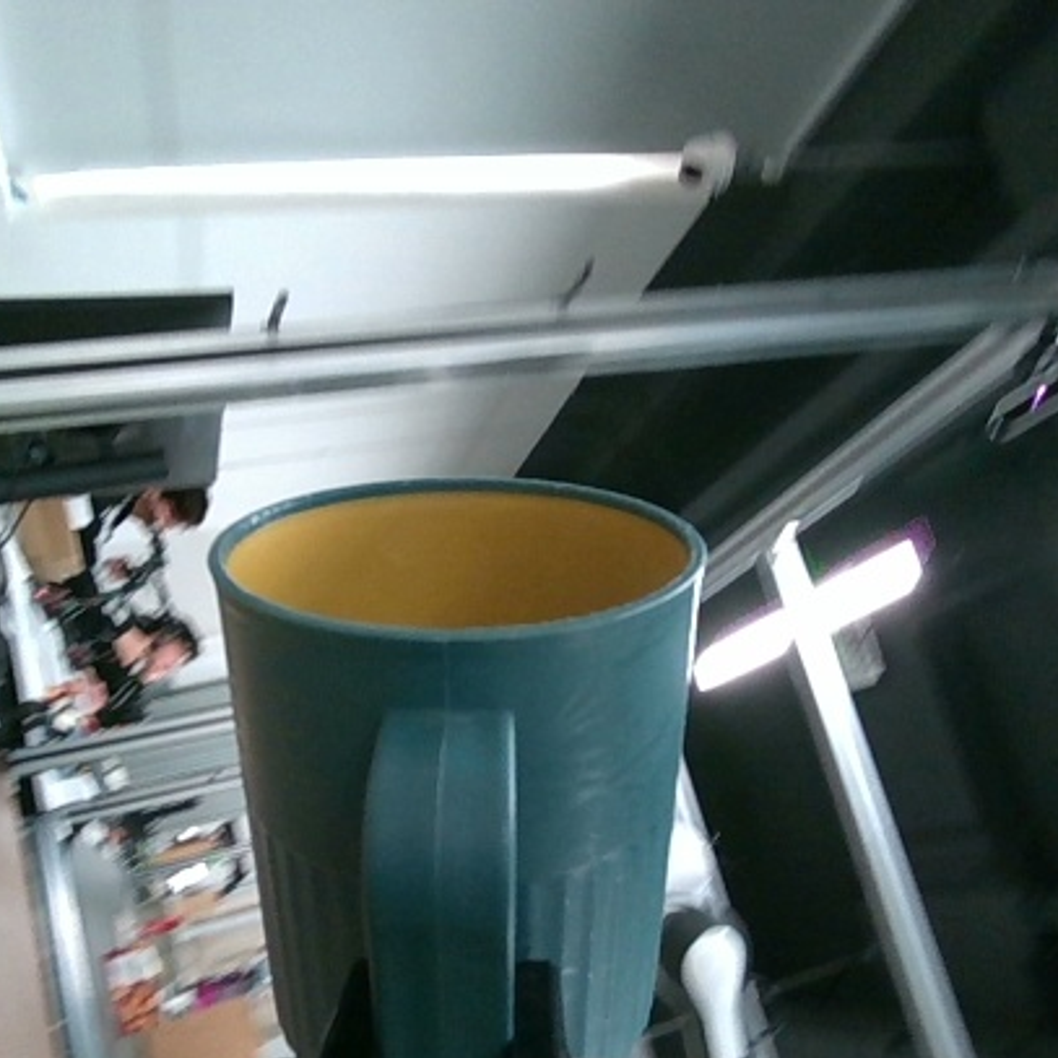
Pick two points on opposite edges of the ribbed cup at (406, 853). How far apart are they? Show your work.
Actual size ~ 6.3 cm
Edges: (260, 876), (671, 812)
Apparent size = sqrt((671 - 260)**2 + (876 - 812)**2) = 416 px
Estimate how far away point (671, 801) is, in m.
0.153
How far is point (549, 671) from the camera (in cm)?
12.7
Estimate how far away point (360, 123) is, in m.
2.820
